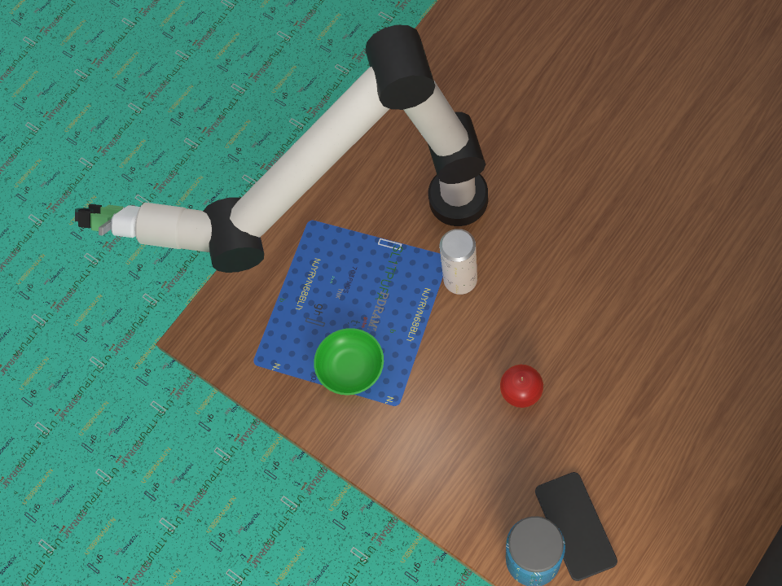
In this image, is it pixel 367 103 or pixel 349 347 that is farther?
pixel 349 347

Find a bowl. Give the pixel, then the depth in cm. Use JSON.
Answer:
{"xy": [349, 361], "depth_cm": 167.6}

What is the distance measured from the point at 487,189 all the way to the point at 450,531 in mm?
539

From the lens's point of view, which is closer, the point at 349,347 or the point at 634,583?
the point at 634,583

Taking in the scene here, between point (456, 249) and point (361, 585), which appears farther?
point (361, 585)

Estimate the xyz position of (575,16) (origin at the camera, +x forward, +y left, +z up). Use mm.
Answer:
(1884, -318, 477)

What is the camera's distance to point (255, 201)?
1461 millimetres

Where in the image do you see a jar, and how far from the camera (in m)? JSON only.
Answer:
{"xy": [534, 551], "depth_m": 1.415}

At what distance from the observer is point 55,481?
234.3cm

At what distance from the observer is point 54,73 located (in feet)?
9.03

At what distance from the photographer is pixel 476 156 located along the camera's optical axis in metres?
1.57

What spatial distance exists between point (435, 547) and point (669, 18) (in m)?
1.12

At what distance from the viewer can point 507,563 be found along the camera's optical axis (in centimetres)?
151.0

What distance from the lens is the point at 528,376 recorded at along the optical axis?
1.59 meters

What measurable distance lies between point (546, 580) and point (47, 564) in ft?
4.04

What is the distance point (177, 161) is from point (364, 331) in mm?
1125

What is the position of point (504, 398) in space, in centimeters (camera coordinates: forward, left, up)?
(160.5, -16.7, -15.5)

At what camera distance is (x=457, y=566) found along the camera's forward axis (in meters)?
2.20

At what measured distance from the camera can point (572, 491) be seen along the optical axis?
1.57 m
